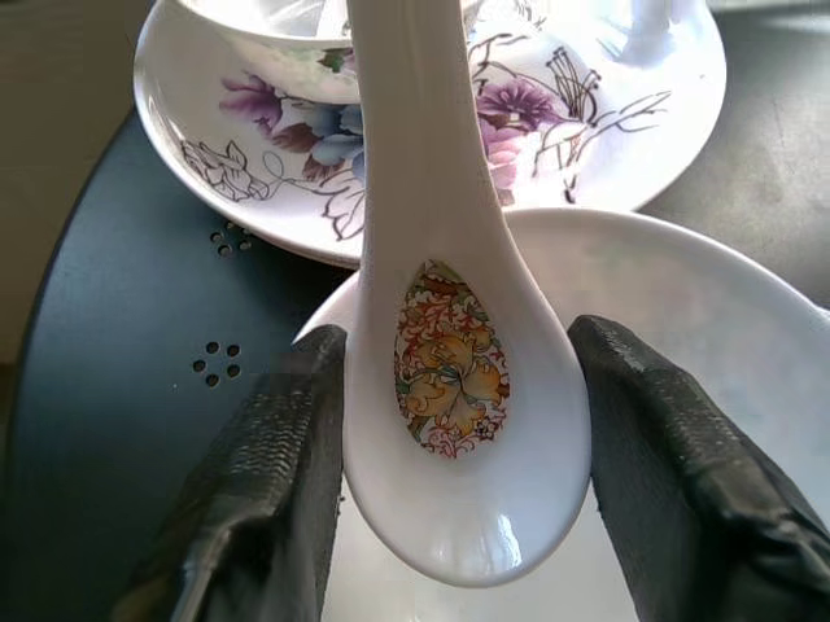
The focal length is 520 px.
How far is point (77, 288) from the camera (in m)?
0.178
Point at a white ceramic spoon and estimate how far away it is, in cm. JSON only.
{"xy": [448, 325], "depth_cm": 10.2}
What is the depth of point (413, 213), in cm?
9.2
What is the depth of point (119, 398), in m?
0.159
